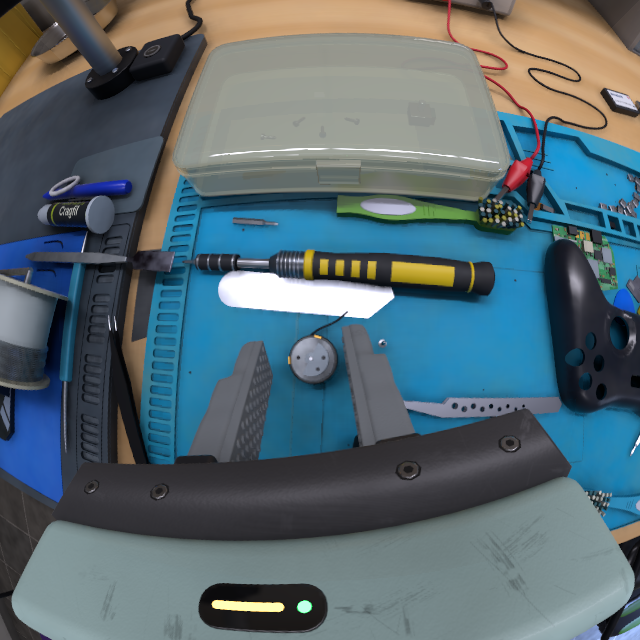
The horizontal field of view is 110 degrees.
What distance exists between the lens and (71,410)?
171 millimetres

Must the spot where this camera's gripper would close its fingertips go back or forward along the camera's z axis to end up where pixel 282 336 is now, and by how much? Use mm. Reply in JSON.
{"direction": "forward", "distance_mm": 25}

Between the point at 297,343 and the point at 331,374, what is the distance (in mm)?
23

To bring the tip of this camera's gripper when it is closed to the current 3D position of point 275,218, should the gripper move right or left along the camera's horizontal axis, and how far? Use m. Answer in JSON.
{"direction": "left", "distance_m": 0.020}

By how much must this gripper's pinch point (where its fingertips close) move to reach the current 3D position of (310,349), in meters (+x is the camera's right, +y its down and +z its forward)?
(0.002, 0.000, 0.009)

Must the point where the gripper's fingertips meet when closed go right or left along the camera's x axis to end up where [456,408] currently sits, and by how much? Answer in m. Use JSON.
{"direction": "right", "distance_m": 0.077}

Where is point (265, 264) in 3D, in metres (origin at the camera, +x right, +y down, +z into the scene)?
(-0.029, -0.030, 0.175)

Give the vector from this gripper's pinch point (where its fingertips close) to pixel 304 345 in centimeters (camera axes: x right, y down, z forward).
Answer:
(-0.1, -0.2, 0.9)

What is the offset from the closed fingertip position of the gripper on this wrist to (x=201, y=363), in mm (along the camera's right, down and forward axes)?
(-60, 10, 26)

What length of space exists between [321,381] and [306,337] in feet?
0.075

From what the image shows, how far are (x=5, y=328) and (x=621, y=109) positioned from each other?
1.701 ft

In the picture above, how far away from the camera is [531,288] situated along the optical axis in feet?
0.555

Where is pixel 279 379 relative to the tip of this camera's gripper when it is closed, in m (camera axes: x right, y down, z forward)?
(-0.015, 0.017, 0.021)

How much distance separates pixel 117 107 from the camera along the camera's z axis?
21.1 centimetres

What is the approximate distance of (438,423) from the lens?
0.532 ft

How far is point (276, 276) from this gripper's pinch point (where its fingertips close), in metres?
0.051

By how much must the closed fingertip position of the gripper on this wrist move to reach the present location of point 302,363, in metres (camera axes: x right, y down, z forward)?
(-0.002, 0.006, 0.008)

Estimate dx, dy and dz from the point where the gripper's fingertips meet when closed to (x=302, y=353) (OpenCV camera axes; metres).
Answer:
(-0.002, 0.002, 0.009)

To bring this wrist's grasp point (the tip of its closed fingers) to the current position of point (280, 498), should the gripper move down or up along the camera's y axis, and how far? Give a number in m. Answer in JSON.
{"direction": "down", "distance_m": 0.018}

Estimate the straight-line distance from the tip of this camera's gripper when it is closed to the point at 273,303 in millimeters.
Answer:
40
